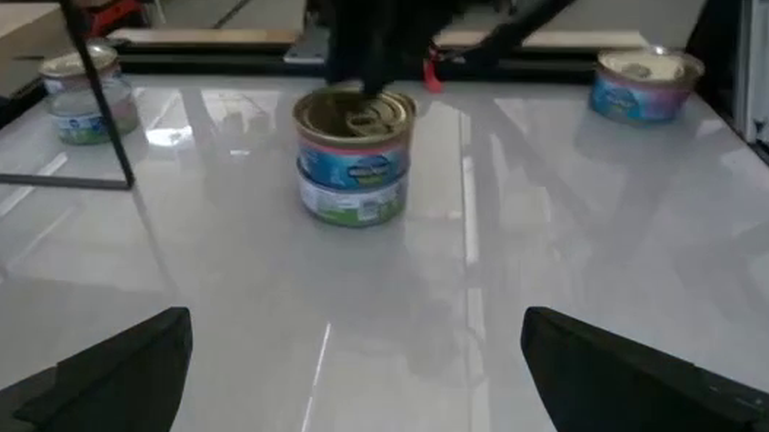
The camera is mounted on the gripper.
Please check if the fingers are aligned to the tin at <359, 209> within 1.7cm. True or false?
false
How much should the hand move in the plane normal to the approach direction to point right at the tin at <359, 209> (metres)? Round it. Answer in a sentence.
To line the gripper up with the tin at <359, 209> in its own frame, it should move 0.02m to the right and 0.04m down.
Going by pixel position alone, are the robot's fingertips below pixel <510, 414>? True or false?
False.
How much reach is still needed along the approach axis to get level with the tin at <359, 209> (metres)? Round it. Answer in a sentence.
Along the gripper's pointing direction, the tin at <359, 209> lies ahead of the fingertips by 0.23m.
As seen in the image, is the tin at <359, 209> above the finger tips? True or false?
True.
